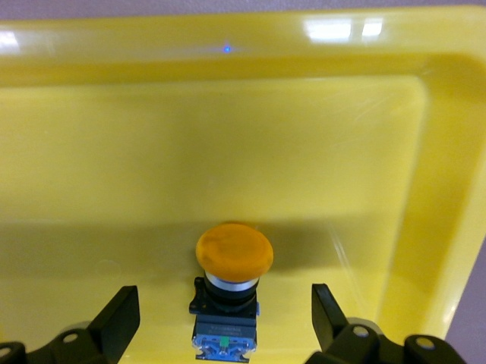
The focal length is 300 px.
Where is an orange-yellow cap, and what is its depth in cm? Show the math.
Position in the image: (233, 252)
Opposite edges: (201, 236), (268, 269)
Size in pixels = sqrt((268 - 201)^2 + (269 - 236)^2) = 75 px
Physical size ≈ 3.8 cm
Depth = focal length * physical size / size in pixels = 300 * 3.8 / 75 = 15.2 cm
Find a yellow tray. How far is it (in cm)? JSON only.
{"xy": [328, 130], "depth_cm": 14.4}
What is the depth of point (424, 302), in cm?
16.3
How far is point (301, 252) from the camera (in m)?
0.176
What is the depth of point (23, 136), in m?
0.144
